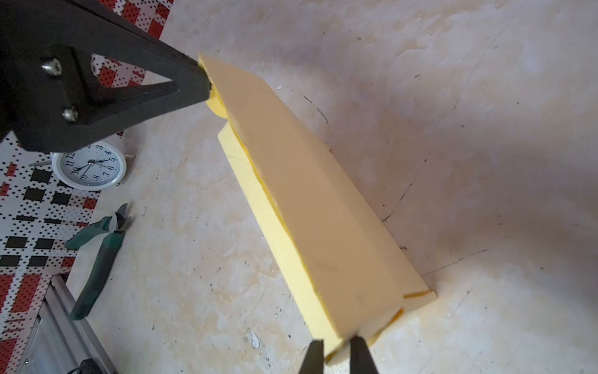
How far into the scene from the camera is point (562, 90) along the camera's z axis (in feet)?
0.541

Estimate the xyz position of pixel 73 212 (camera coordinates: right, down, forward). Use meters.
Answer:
(-0.402, 0.045, 0.561)

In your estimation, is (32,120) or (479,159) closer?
(32,120)

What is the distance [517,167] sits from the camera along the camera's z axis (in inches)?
6.71

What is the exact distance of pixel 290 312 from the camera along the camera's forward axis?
251mm

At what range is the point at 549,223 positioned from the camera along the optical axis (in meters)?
0.154

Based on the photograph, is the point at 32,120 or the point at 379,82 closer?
the point at 32,120

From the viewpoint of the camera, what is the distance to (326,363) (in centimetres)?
9.0

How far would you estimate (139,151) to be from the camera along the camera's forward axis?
1.574 feet

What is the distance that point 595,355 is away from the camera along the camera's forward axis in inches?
5.10

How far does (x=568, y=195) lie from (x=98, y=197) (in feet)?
2.262

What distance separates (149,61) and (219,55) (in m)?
0.280

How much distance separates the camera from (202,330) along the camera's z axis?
31.1 cm

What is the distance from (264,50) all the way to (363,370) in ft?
1.149

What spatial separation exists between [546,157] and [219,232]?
305 millimetres

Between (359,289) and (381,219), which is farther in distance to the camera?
(381,219)

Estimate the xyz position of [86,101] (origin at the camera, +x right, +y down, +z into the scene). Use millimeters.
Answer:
(-108, -41, 162)

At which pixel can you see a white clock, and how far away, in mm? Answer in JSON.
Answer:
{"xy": [88, 166], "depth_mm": 449}
